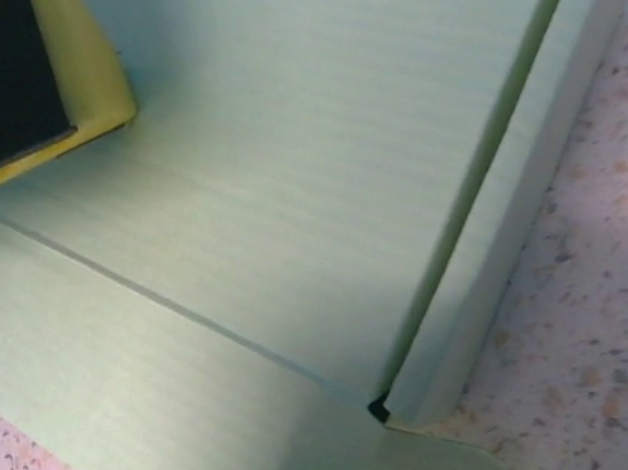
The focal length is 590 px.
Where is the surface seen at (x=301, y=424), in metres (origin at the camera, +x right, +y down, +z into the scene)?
(-0.002, 0.031, 0.094)

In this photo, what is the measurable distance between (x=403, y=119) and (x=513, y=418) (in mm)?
67

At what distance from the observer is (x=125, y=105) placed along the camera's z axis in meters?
0.12

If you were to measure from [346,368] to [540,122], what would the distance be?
5.2 centimetres

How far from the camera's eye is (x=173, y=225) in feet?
0.38

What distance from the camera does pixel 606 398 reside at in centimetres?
11.2

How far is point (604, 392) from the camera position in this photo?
0.11 m

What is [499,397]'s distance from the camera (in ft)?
0.40

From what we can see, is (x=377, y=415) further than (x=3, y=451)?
No

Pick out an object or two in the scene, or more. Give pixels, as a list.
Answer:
- upright side wall [520,209]

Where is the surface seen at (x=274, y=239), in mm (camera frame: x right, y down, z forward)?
(-7, 1, 105)

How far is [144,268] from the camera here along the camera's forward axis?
0.12 m

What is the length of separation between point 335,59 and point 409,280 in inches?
1.76

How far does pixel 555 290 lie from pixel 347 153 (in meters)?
0.06

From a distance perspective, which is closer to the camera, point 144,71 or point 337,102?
point 337,102

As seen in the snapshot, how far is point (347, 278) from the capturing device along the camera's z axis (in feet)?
0.32

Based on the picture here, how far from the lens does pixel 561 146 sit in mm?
123
